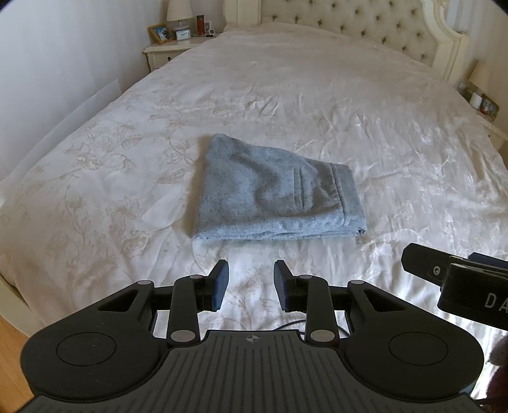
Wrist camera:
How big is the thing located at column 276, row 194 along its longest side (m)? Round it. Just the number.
0.28

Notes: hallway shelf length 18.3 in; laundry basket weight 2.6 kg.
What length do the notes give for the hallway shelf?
The notes give the hallway shelf's length as 18.3 in.

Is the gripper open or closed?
The gripper is open, with a gap between its two fingers.

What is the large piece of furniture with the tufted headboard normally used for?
Sleeping or resting

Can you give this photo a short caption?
A black gripper faces a folded grey cloth item lying on a bed with a pale, shiny cover.

